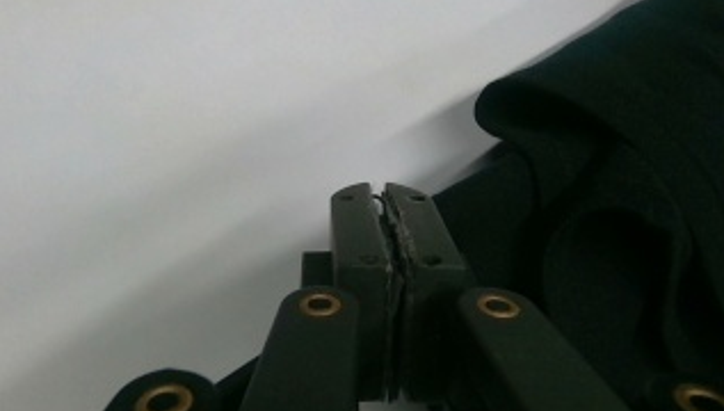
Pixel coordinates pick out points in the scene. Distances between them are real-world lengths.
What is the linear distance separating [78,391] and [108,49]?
13.5 cm

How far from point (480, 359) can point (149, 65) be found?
18.6 cm

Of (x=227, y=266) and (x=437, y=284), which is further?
(x=227, y=266)

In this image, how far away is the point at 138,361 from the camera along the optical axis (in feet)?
0.492

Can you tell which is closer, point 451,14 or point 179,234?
point 179,234

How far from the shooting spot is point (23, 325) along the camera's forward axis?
0.148 meters

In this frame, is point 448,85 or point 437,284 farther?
point 448,85

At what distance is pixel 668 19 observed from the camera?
0.730ft

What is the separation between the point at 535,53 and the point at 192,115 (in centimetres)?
16.6

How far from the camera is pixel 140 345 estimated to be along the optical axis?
0.152 meters

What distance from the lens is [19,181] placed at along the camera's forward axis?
167 mm

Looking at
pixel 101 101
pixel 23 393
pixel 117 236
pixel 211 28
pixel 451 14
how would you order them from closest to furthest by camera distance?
pixel 23 393 → pixel 117 236 → pixel 101 101 → pixel 211 28 → pixel 451 14

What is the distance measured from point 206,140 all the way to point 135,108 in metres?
0.031

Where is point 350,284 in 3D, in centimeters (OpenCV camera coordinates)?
(-0.2, 1.3, 8.3)

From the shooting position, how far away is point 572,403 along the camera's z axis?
5.5cm

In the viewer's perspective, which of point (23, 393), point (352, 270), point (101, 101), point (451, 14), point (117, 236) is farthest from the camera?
point (451, 14)

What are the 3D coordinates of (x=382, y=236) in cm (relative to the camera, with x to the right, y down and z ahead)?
(0.4, 0.6, 9.4)

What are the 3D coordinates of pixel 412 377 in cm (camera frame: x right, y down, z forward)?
(0.8, 2.9, 8.5)

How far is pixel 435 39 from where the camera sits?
0.780 feet

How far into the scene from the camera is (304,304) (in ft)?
0.241

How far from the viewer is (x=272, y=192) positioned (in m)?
0.185

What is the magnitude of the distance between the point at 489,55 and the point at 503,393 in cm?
20.9

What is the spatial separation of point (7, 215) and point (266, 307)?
93 mm
